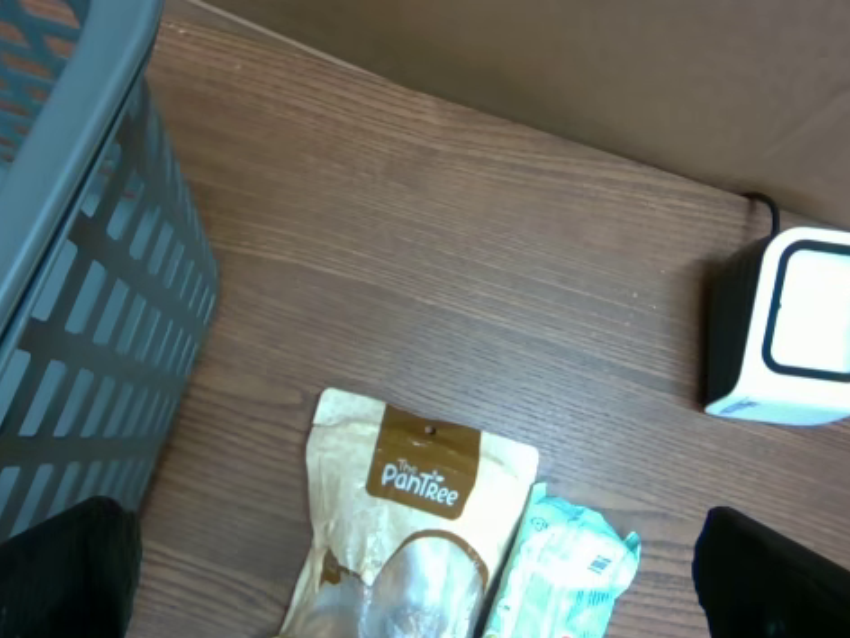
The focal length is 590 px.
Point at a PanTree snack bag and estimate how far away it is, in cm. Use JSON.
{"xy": [420, 480], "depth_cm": 36.8}
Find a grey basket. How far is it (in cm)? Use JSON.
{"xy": [27, 271], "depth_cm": 14.9}
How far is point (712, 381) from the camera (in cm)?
40.8
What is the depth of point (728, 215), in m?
0.456
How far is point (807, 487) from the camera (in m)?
0.414
